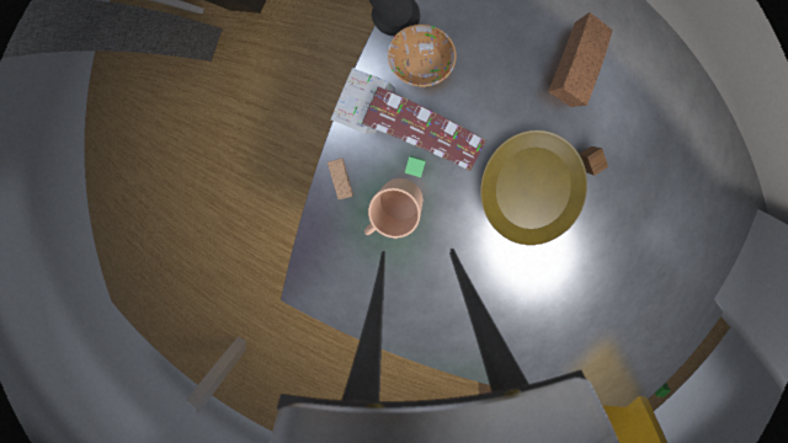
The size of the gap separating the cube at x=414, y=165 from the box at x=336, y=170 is 117 millimetres.
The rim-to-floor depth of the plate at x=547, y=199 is 14 millimetres.
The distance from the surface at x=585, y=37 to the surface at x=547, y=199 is 328 millimetres.
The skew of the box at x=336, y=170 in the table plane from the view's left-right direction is 76°.
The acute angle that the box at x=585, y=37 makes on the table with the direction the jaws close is 65°.
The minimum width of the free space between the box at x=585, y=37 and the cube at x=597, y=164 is 91 millimetres.
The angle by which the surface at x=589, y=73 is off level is 0°.
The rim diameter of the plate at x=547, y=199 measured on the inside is 229 millimetres.
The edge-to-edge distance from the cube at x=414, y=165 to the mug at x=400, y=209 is 17 millimetres.
